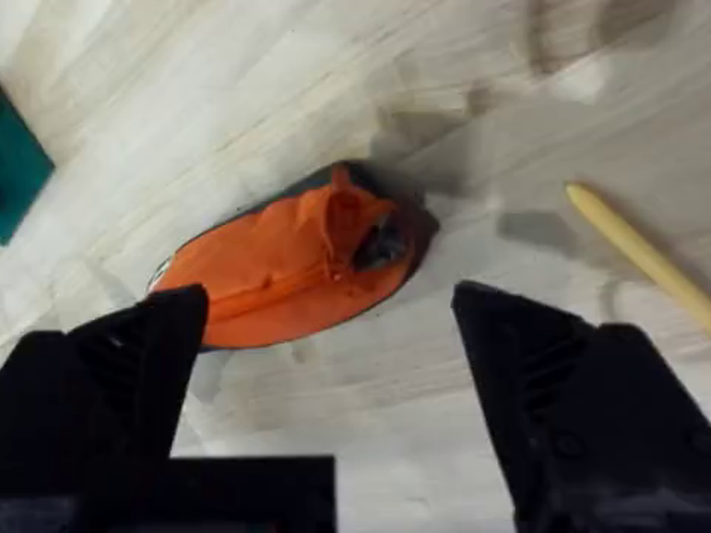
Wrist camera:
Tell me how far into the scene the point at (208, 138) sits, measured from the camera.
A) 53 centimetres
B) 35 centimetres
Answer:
B)
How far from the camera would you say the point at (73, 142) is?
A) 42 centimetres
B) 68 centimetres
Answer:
A)
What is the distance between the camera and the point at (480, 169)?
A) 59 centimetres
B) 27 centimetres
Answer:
B)
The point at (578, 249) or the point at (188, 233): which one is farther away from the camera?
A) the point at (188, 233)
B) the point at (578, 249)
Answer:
A)
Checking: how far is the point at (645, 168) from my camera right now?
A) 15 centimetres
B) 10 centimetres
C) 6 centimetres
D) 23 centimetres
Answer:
D)
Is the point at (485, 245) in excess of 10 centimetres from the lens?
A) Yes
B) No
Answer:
A)
